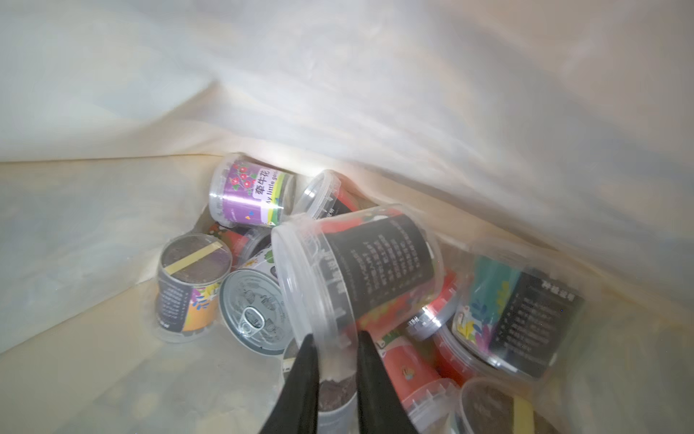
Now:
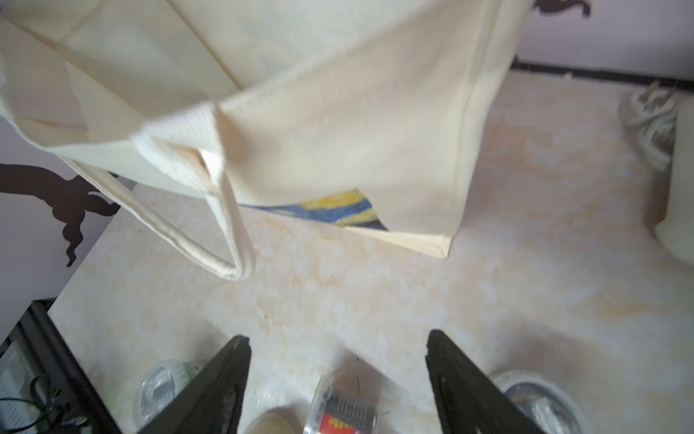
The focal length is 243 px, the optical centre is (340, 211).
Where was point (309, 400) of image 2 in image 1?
out of view
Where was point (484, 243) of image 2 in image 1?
hidden
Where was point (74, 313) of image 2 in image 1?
out of view
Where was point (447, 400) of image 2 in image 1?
on the gripper
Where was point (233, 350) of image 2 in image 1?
on the gripper
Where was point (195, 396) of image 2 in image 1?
on the gripper
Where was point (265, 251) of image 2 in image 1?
hidden
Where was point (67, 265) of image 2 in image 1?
out of view
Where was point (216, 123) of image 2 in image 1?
moved
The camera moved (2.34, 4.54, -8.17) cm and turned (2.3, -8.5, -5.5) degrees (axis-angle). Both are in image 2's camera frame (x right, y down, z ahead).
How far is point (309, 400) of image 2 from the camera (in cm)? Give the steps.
Same point in image 1: out of view, so can't triangulate
Depth by eye ≈ 29.7 cm
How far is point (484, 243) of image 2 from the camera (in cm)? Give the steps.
Same point in image 1: hidden, so can't triangulate
Depth by eye ≈ 30.3 cm
